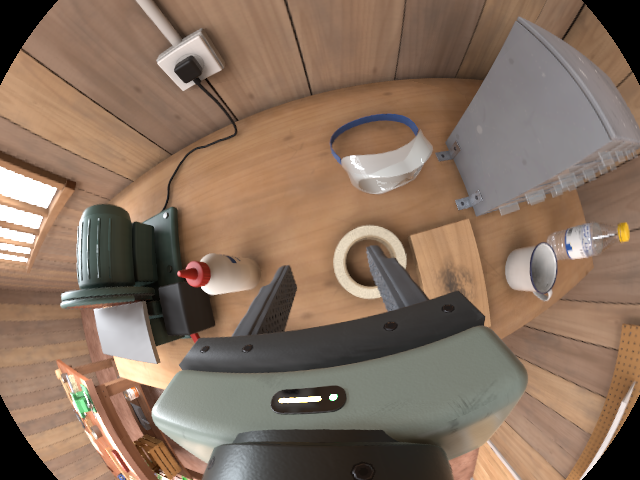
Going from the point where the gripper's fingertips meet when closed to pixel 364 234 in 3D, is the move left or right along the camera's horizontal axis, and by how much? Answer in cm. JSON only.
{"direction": "right", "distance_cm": 5.9}

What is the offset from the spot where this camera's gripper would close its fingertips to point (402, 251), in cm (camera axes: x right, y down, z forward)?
(11.7, -0.7, 12.7)

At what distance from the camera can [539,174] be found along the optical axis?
0.490ft

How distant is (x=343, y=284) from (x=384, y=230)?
4.08 inches

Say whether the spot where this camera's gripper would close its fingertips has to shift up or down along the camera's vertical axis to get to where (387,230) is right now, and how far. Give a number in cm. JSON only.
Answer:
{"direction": "up", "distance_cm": 3.9}

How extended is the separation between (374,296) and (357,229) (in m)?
0.106

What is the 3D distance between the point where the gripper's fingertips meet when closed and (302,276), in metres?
0.177

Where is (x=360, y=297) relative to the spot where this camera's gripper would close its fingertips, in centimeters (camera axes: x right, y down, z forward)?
(5.2, 6.2, 12.7)

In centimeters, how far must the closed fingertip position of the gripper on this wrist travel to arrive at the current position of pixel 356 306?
17.8

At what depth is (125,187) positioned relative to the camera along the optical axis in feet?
1.553

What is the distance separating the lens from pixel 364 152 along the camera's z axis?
36.9cm

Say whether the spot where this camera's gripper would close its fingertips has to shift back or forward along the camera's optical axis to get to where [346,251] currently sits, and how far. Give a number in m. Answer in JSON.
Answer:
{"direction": "forward", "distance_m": 0.139}

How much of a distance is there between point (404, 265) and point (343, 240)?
4.02 inches

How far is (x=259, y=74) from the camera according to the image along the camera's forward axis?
31.8cm

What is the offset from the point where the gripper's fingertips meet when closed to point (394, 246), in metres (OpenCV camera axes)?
(0.105, -0.015, 0.130)

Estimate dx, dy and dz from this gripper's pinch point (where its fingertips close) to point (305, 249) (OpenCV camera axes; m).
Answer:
(-0.033, -0.009, 0.174)

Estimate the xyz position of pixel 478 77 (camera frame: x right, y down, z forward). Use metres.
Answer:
(0.442, -0.453, 0.354)

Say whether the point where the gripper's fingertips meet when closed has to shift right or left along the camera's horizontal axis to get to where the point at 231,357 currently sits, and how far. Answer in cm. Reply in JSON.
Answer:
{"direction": "left", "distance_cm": 4.1}

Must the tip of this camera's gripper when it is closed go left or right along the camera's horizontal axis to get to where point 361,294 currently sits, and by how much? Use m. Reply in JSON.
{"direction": "right", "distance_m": 0.053}

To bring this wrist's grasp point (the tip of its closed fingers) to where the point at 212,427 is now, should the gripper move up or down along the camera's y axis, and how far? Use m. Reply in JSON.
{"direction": "down", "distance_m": 0.023}
